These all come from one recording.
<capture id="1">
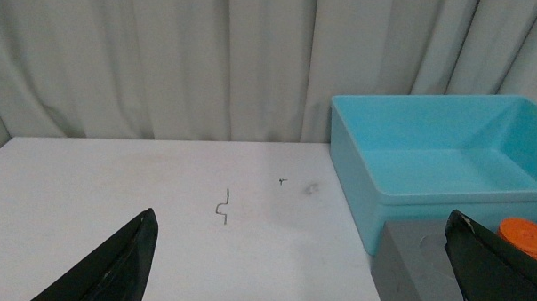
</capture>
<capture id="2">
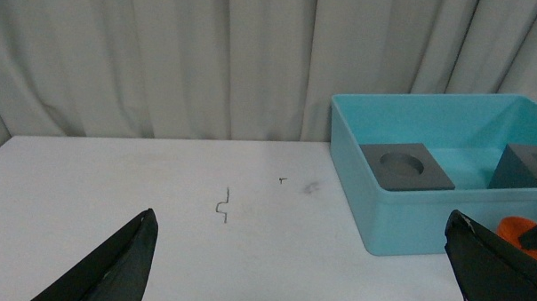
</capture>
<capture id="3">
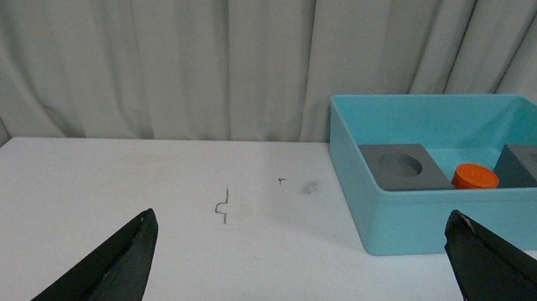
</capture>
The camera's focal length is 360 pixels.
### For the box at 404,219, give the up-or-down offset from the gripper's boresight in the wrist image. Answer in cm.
18.8 cm down

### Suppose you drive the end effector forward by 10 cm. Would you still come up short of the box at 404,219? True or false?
true

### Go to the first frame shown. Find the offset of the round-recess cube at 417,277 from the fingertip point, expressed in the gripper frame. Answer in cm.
12.0 cm to the right; 17.5 cm down; 11.7 cm forward

